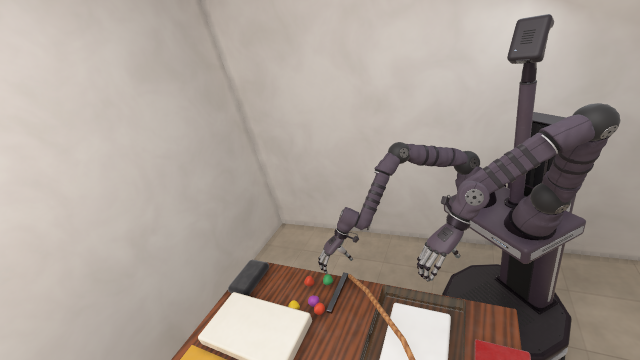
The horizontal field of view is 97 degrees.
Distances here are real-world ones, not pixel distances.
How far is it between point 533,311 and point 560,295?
491 millimetres

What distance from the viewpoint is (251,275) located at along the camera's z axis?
149.7cm

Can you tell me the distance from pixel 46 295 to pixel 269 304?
3.818 ft

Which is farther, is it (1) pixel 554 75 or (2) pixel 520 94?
(1) pixel 554 75

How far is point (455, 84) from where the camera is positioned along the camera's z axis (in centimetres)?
180.0

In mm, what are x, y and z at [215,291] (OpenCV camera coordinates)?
(-881, 940, 2406)

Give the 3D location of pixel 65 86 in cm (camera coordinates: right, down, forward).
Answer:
(-133.7, -49.1, 150.0)

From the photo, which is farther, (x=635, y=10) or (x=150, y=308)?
(x=150, y=308)

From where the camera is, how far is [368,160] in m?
2.352

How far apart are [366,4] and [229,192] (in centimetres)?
178.9

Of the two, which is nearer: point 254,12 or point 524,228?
point 524,228

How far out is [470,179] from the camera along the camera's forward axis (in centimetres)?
85.3

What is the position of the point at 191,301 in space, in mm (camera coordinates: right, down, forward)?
(-990, 936, 2200)

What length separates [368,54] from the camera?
75.59 inches

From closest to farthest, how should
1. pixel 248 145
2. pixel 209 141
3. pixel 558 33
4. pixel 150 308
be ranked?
pixel 558 33
pixel 150 308
pixel 209 141
pixel 248 145

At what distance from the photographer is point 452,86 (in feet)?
5.948

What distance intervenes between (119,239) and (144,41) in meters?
1.271

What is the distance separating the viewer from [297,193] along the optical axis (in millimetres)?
2898

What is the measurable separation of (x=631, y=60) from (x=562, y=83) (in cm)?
27.0

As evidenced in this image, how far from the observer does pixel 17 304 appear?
135.3 cm

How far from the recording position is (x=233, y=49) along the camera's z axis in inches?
91.66

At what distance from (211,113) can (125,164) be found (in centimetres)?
79.4

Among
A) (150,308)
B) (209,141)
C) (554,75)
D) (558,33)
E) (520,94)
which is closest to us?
(520,94)
